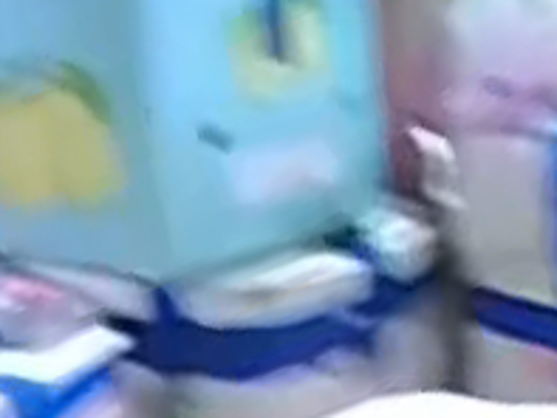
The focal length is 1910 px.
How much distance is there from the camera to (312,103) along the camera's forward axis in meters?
1.599

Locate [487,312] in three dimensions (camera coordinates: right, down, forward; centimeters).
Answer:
(18.1, 9.0, 170.3)

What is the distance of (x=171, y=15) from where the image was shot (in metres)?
1.535

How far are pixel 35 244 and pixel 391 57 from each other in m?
0.376

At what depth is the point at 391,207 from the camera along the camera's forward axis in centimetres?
169.7

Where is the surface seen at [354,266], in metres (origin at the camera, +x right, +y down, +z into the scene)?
(0.063, 0.048, 1.607)

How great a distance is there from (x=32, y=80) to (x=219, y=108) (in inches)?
6.36

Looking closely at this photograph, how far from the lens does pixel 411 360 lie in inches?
66.42

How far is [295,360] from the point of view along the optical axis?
1598mm

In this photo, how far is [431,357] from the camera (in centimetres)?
170.2

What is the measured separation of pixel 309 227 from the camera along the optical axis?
68.01 inches

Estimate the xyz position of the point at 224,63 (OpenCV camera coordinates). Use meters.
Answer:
(-0.044, -0.118, 1.557)

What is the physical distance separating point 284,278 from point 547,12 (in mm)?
382

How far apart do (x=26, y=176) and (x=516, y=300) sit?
43.2 cm

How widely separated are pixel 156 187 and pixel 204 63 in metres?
0.107

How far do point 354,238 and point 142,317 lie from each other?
0.208m

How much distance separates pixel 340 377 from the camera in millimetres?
1610

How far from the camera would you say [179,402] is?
5.206 ft

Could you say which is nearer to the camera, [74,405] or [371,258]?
[74,405]
